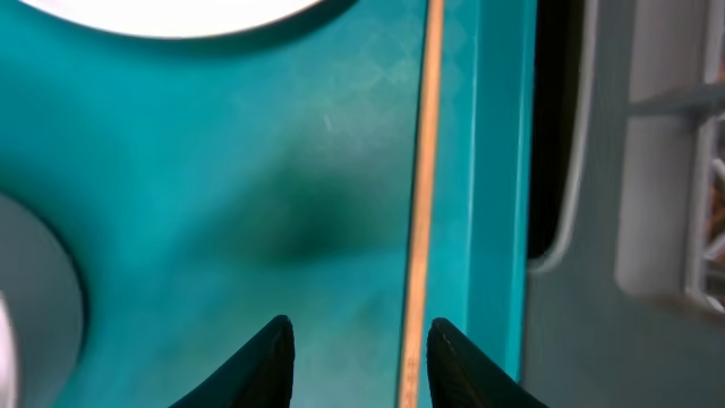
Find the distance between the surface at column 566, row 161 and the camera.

14.8 cm.

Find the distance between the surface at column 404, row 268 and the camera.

14.9 cm.

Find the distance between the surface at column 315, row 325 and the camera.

14.5 cm.

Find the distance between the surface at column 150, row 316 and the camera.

13.9 cm.

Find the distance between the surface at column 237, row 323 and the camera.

14.2 cm.

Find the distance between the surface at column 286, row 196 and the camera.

14.3 cm.

